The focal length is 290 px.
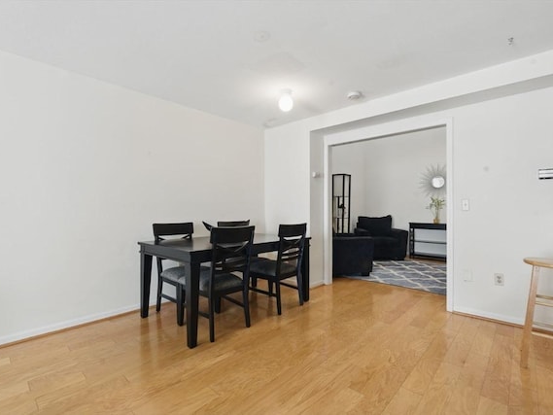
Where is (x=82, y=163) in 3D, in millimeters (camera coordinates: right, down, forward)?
(-1803, -406, 2692)

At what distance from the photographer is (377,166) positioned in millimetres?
7027

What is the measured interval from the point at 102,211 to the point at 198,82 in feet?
5.15

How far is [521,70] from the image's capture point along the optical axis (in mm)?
2287

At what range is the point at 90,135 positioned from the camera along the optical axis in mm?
2746

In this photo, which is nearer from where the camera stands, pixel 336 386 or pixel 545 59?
pixel 336 386

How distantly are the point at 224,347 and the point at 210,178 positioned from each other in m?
2.13

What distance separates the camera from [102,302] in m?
2.80

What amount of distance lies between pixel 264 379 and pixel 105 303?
189cm

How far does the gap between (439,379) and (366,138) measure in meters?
2.69

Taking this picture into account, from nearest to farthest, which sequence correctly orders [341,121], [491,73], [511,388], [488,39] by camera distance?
[511,388]
[488,39]
[491,73]
[341,121]

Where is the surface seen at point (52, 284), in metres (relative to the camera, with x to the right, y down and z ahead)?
(-1.94, 0.67, 2.53)

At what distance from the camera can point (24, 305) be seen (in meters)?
2.39

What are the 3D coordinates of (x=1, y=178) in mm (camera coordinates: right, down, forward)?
(-2163, -229, 2291)

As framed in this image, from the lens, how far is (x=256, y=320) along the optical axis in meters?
2.76

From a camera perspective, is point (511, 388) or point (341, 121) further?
point (341, 121)

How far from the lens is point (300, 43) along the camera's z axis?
213cm

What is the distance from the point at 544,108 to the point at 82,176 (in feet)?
13.6

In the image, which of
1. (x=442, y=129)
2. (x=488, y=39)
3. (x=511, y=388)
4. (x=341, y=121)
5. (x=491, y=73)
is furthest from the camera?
(x=442, y=129)

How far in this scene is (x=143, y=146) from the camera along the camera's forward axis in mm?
3098

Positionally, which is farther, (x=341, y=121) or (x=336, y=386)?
(x=341, y=121)

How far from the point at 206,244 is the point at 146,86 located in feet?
5.67

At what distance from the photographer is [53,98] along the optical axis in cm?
255
